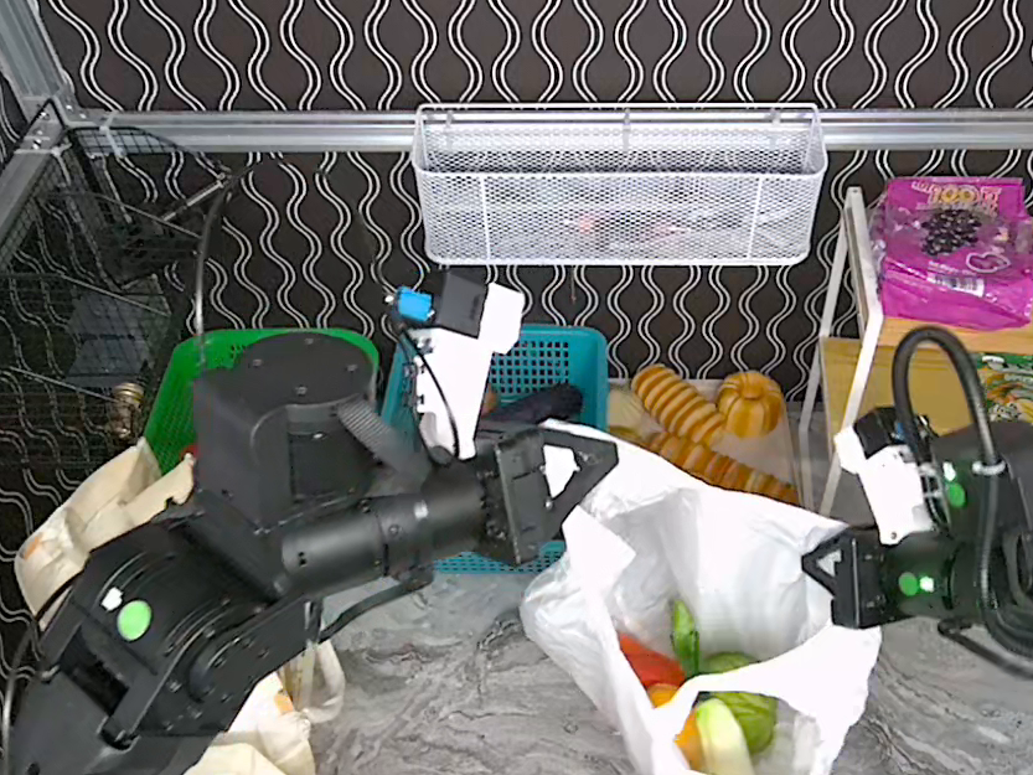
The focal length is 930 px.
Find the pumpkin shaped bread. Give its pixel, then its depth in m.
(752, 403), 1.180 m
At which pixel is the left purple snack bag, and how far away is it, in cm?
(964, 254), 81.6 cm
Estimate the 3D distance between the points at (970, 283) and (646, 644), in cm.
43.4
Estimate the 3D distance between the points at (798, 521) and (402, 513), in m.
0.323
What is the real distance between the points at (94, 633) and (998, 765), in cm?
84.4
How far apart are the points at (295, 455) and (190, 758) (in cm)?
14.0
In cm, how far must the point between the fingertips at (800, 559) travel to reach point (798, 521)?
7.1
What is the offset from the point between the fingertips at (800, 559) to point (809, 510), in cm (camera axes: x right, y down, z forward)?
-0.9, -3.9, -6.6
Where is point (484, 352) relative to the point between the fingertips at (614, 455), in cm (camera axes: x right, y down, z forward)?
-6.8, -4.9, -6.8
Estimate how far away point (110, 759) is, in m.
0.364
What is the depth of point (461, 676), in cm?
98.3
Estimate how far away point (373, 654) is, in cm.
100.3
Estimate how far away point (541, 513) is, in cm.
49.7
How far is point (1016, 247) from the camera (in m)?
0.844
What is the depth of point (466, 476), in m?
0.462
